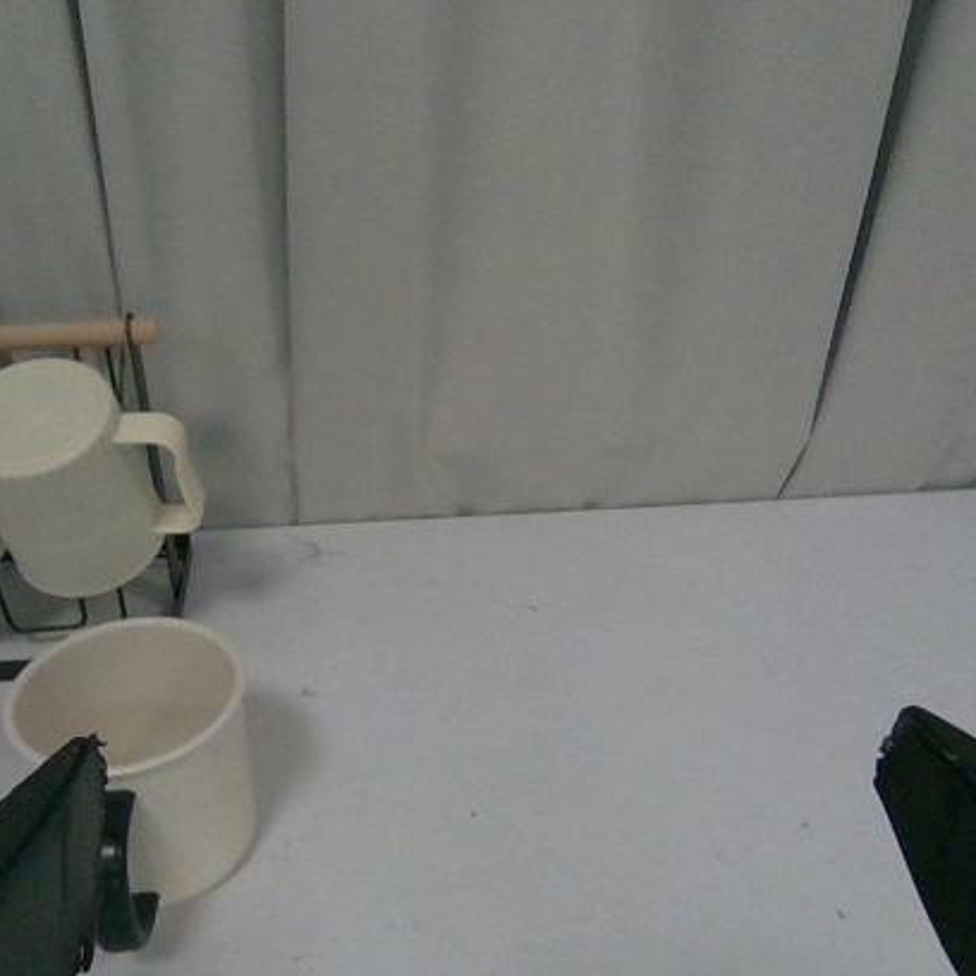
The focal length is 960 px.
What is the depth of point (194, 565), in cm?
61.2
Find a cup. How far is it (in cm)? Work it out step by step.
Position in the image: (149, 685)
Edges: (73, 637), (248, 845)
Size in the image = √((248 − 73)² + (845 − 637)²) = 272 px
Actual size ≈ 11.6 cm
Distance = focal length × actual size / size in the image = 960 × 11.6 / 272 = 40.9 cm
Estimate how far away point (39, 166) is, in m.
0.48
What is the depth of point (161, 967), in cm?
36.5
